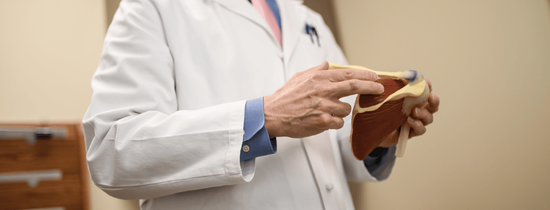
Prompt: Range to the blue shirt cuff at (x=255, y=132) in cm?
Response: I'd estimate 50cm.

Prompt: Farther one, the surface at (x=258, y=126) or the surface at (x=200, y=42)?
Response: That's the surface at (x=200, y=42).

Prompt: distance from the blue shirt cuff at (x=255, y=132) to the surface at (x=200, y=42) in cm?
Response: 24cm or so.

